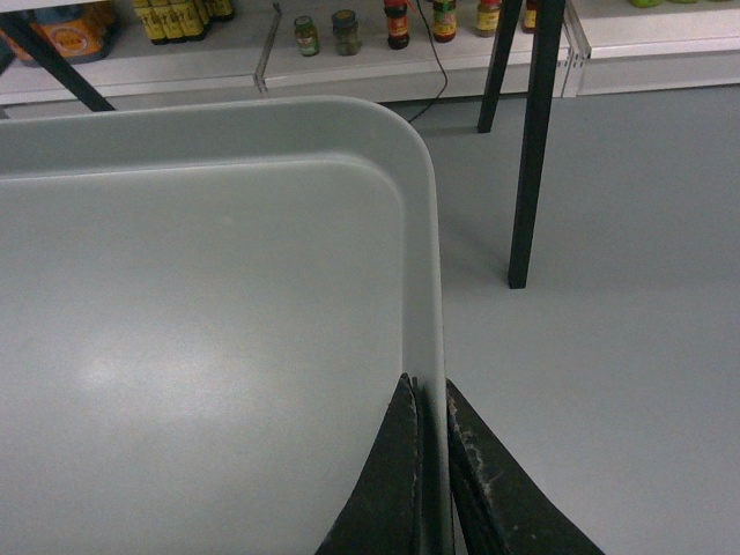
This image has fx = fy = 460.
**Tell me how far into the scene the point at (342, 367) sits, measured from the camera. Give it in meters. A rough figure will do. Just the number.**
0.11

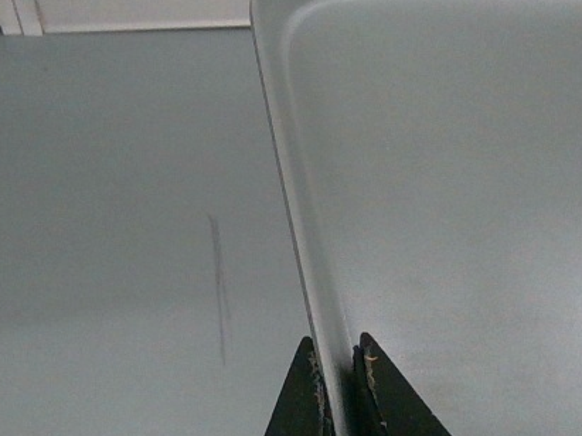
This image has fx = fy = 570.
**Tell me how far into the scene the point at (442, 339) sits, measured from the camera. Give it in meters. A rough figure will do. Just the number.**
0.11

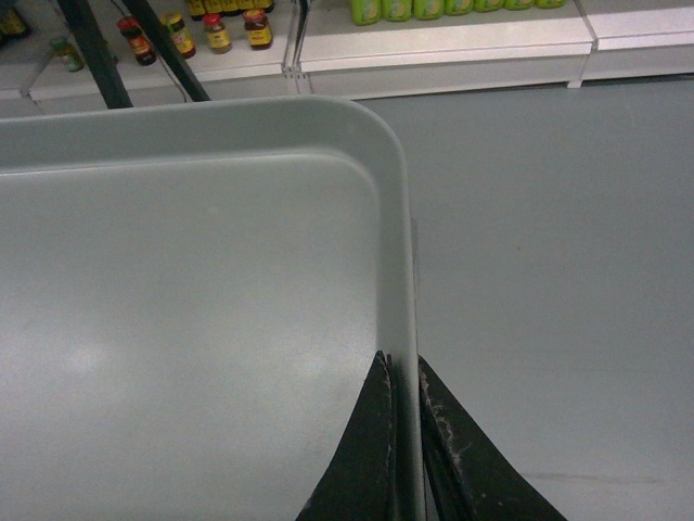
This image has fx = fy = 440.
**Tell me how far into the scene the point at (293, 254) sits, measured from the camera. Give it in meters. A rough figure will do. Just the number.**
0.13

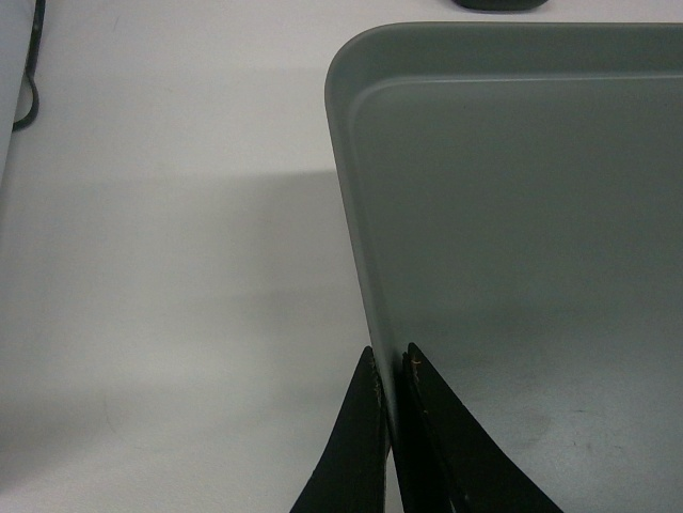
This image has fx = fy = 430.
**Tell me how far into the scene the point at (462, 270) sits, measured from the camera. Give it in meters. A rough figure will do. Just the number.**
0.12

